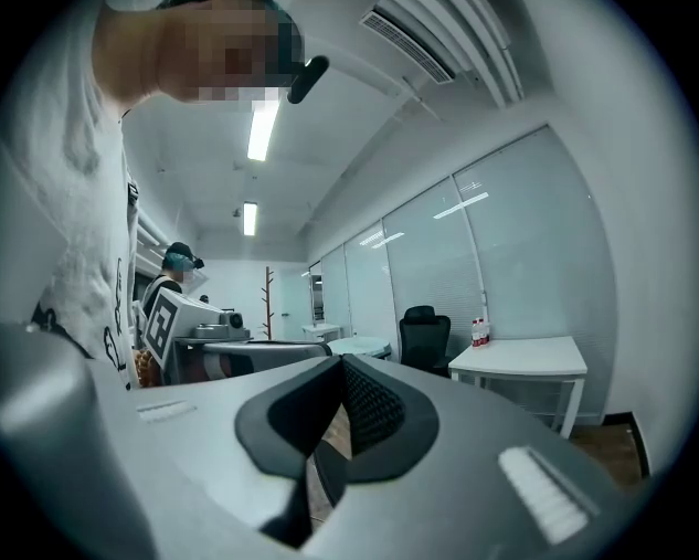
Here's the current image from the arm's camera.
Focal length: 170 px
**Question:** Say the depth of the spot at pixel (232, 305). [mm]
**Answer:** Roughly 3864 millimeters.

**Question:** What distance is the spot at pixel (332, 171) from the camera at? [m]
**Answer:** Roughly 2.615 meters.

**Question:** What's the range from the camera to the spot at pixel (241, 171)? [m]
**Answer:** Roughly 2.196 meters.

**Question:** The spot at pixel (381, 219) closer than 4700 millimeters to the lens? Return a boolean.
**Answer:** True

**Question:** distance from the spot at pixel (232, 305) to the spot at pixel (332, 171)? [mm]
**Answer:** Roughly 4004 millimeters.

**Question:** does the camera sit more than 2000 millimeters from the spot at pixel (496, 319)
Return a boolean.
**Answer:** False

